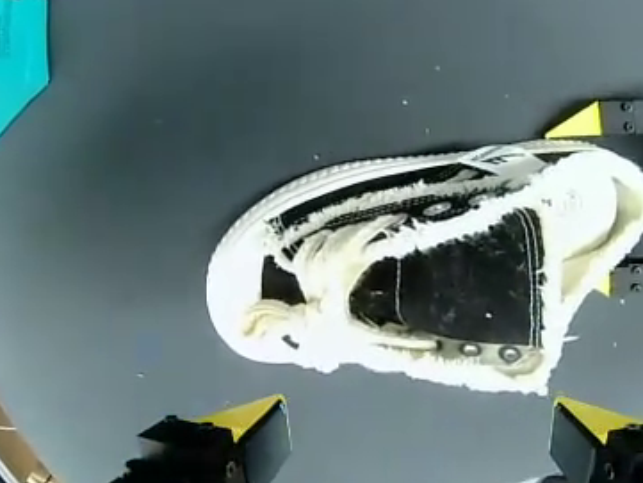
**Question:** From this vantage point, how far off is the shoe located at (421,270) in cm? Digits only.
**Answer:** 14.8

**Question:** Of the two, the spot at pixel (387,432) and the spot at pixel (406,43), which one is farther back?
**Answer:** spot at pixel (387,432)

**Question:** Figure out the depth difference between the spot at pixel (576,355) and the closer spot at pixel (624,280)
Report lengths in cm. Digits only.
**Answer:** 6.0

